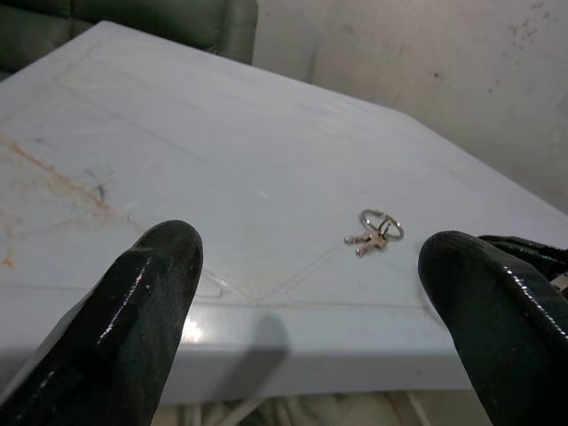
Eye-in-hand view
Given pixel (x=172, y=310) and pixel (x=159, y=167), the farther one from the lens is pixel (x=159, y=167).
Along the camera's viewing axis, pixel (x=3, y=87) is 322 mm out.
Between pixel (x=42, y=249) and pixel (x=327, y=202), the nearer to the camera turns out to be pixel (x=42, y=249).
